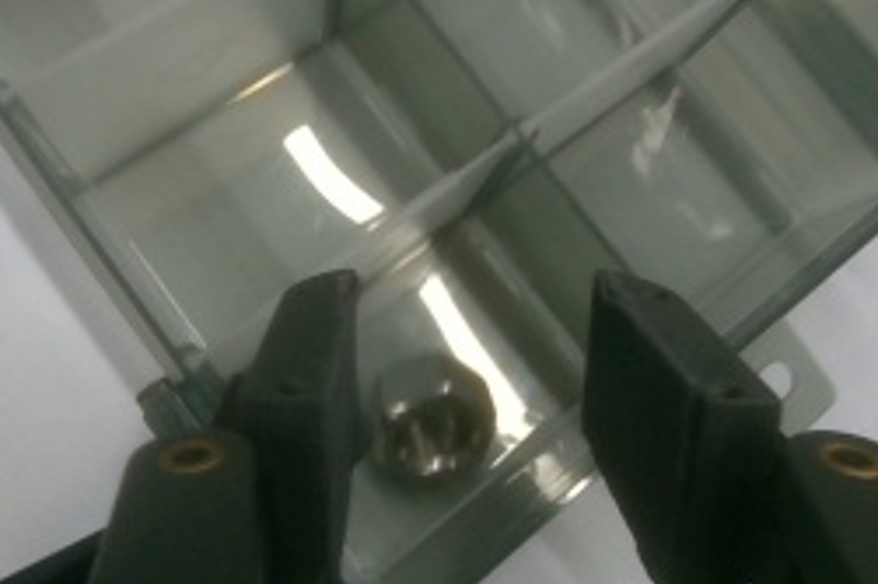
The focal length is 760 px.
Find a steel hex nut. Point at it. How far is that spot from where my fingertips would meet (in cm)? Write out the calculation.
Where the fingertips would meet: pixel (464, 338), depth ≈ 11.2 cm
Steel hex nut: pixel (435, 431), depth ≈ 14.3 cm
Ahead = object depth - fingertip depth = 14.3 - 11.2 = 3.1 cm
Right of the fingertips ≈ -0.3 cm
Down from the fingertips ≈ 2.0 cm
Straight-line distance = sqrt(ahead^2 + right^2 + down^2) = sqrt(3.1^2 + (-0.3)^2 + 2.0^2) = 3.7 cm
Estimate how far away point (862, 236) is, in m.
0.13
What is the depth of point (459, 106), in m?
0.13
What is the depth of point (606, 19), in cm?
17.4
